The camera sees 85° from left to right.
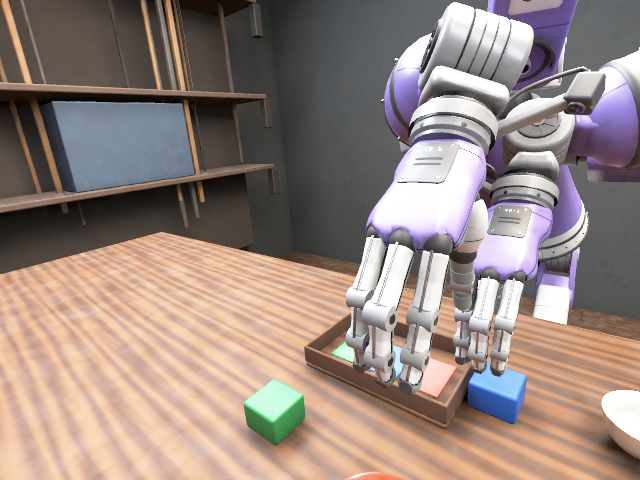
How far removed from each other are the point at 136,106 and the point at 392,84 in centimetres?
174.2

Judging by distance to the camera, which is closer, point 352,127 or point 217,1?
point 217,1

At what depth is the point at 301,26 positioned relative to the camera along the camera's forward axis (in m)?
2.630

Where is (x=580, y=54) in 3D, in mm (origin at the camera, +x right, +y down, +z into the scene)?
(1260, -897, 1686)

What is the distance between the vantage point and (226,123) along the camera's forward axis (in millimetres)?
2470

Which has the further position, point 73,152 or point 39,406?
point 73,152

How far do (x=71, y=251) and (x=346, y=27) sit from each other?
2.210 metres

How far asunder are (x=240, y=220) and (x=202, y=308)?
2.038 metres

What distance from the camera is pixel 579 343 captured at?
1.630ft

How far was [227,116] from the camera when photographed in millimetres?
2469

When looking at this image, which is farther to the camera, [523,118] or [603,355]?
[603,355]

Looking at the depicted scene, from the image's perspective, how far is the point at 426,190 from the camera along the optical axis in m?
0.227

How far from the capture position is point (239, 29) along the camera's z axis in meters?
2.591

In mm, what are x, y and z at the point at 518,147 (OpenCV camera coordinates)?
(213, -99, 374)

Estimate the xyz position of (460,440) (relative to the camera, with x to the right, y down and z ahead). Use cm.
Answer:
(14.5, 20.7, 35.9)

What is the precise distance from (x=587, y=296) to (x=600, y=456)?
79.58 inches

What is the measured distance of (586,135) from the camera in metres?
0.363

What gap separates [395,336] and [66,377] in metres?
0.490

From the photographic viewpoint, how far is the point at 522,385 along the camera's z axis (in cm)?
38.1

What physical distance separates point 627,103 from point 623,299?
6.730 ft

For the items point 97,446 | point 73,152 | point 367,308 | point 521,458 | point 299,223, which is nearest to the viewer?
point 367,308

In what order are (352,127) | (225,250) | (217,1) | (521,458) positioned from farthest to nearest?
(352,127) > (217,1) > (225,250) > (521,458)

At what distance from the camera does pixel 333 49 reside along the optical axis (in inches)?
98.96
